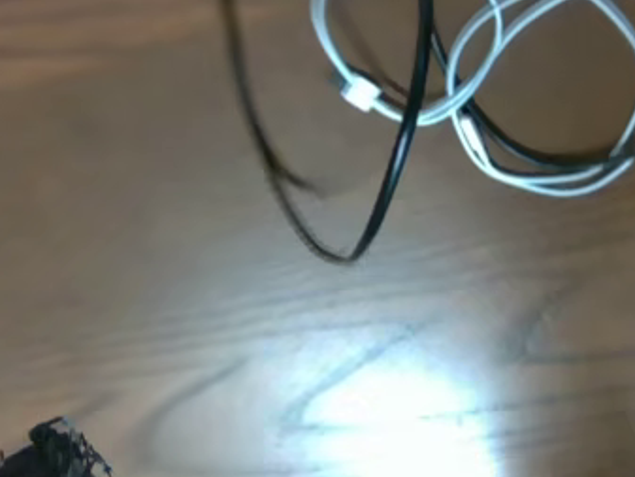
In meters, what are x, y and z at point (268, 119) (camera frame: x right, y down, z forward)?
(-0.025, -0.063, 0.334)

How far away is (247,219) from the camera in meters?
0.346

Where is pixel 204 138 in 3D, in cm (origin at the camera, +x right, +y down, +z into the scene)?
(-6.0, -5.3, 34.0)

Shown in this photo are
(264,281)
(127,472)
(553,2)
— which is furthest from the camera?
(127,472)

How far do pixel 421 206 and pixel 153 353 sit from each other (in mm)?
179

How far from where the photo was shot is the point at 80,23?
13.21 inches

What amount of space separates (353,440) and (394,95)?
203 mm

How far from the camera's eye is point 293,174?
1.109 feet

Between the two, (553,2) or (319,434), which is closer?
(553,2)

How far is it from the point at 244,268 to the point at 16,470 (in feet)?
0.889

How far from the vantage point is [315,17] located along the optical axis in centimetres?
32.0

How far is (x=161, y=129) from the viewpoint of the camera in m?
0.342

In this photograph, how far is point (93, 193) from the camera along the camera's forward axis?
13.91 inches

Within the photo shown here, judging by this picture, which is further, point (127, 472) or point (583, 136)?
point (127, 472)

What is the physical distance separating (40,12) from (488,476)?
0.362 meters

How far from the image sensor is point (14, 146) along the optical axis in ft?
1.158

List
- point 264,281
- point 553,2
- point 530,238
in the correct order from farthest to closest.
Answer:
point 264,281 > point 530,238 > point 553,2

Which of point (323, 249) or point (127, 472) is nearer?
point (323, 249)

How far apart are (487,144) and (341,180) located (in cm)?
8.0

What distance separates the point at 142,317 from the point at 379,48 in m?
0.202

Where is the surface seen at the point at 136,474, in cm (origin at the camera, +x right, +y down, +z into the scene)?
(-11.2, 14.7, 38.6)

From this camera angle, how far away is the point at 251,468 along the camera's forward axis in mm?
377

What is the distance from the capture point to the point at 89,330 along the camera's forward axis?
37.0 cm
